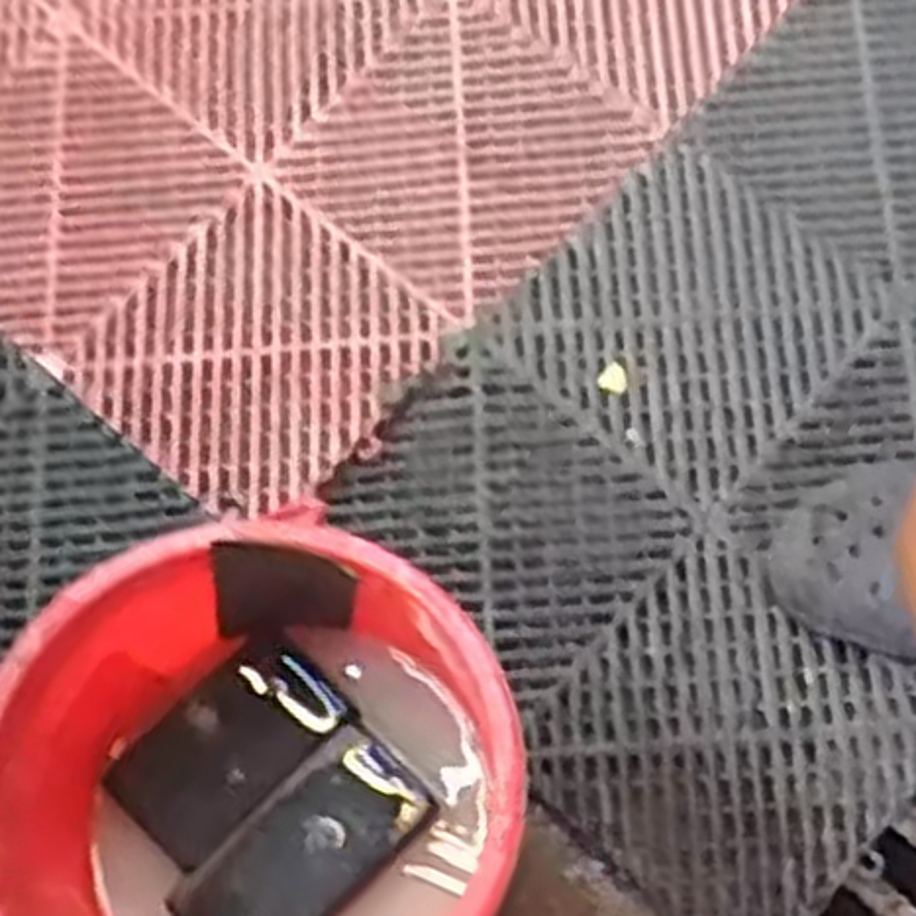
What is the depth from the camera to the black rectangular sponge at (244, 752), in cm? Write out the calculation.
Opposite edges: (141, 829), (313, 664)
True size across the view ≈ 12.2 cm
Apparent size = sqrt((313 - 141)^2 + (829 - 664)^2) = 238 px
Focal length ≈ 1420 px
Depth = focal length * true size / apparent size = 1420 * 12.2 / 238 = 72.8 cm
